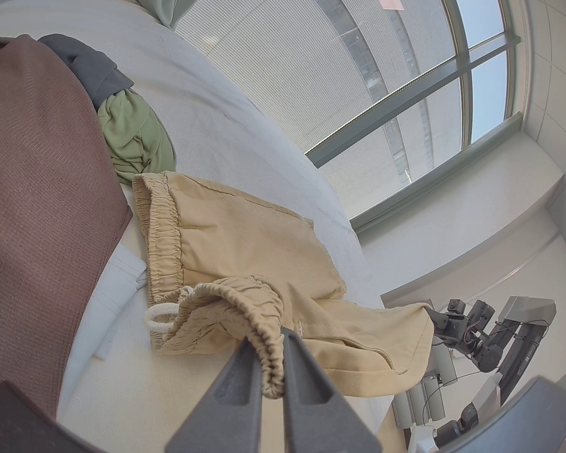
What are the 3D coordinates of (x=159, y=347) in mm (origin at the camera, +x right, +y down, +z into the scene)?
(-95, 95, 116)

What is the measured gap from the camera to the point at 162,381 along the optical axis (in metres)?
0.104

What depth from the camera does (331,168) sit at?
1.566 meters

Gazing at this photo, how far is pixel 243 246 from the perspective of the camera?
240 mm

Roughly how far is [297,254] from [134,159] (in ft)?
0.989

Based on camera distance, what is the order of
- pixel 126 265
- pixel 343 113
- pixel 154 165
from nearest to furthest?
pixel 126 265 < pixel 154 165 < pixel 343 113

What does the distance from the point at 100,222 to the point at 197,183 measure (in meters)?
0.139

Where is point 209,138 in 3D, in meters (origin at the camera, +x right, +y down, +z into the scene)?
(-0.142, -0.174, 0.346)

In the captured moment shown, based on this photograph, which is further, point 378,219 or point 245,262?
point 378,219

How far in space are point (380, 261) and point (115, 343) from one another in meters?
2.176

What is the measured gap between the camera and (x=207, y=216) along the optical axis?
203mm

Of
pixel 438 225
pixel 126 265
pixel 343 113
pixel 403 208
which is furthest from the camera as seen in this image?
pixel 403 208

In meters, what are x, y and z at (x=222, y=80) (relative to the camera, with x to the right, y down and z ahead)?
(-0.237, -0.595, 0.646)

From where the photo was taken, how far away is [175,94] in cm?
31.2

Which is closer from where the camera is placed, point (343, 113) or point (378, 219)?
point (343, 113)

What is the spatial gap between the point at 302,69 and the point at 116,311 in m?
1.349

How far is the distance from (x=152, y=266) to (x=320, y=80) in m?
1.362

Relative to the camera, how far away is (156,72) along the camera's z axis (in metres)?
0.285

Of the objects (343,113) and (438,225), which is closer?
(343,113)

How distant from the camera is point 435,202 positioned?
1720 millimetres

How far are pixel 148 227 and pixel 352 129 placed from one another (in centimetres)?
151.8

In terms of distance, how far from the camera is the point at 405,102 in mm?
1108

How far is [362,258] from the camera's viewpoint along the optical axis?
1.134 meters
